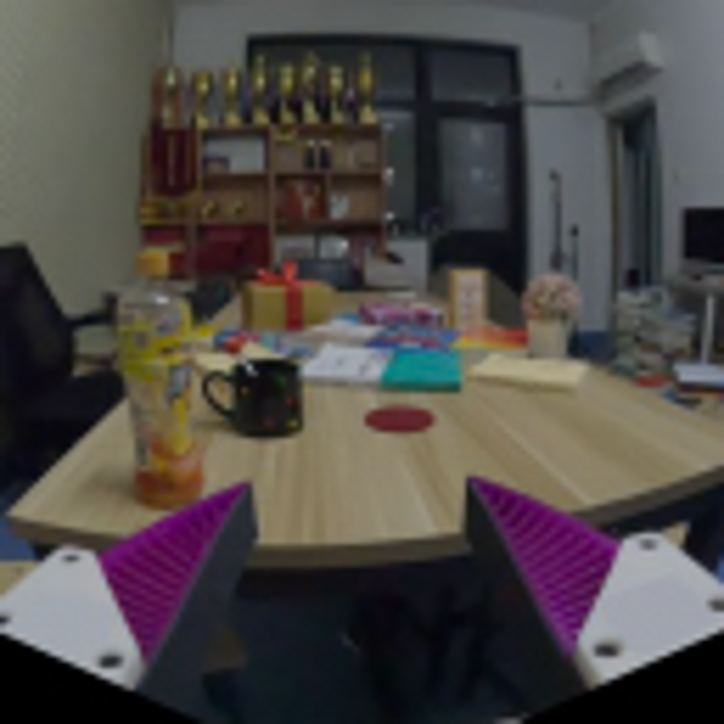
viewer distance to the long wooden table at pixel x=350, y=468: 0.5 metres
camera range to the monitor at pixel x=721, y=244: 2.3 metres
closer to camera (the dark mug at pixel x=260, y=390 vs pixel x=25, y=603): pixel x=25, y=603
pixel x=446, y=232 range from camera: 3.8 metres
camera range to pixel x=148, y=468: 0.4 metres
